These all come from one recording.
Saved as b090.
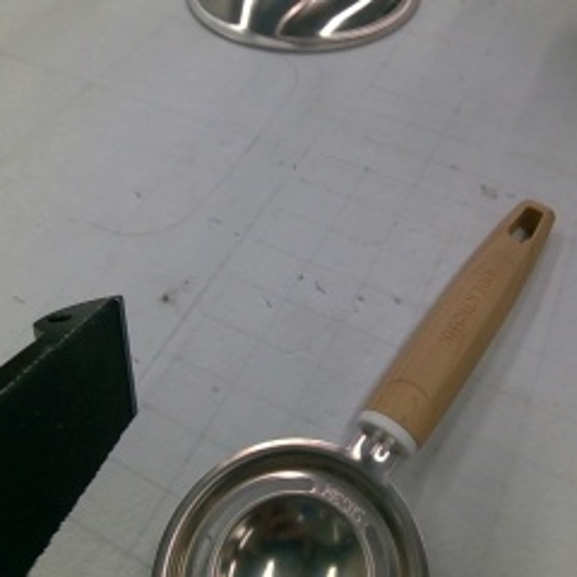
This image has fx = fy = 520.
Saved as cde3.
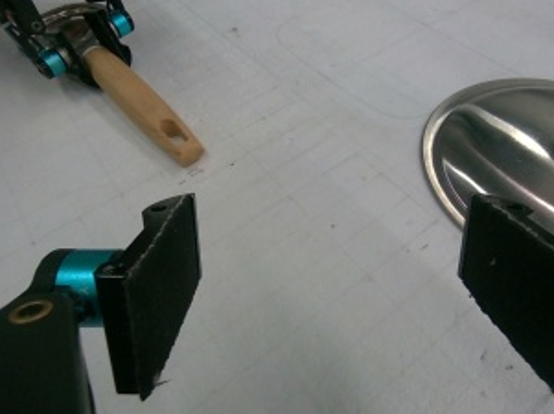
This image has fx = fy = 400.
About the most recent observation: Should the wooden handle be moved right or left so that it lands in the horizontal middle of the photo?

right

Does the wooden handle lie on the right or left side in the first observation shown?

right

